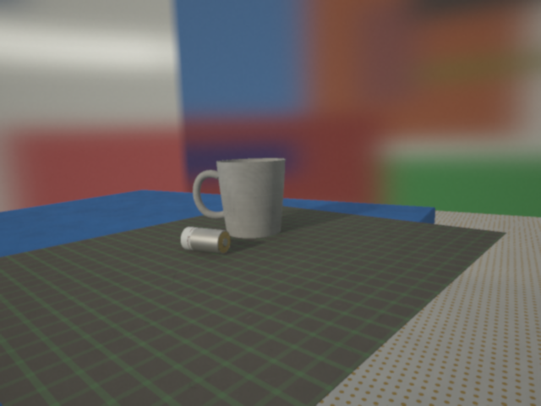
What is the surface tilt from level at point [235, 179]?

85°.

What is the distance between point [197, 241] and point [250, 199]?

8.8 cm.

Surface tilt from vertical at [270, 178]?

5°.

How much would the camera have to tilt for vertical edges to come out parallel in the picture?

9°.

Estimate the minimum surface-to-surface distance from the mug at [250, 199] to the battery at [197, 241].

5.1 cm.

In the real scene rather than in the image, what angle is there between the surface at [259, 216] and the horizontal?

84°.

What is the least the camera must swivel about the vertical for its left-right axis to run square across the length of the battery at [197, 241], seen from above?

62°.

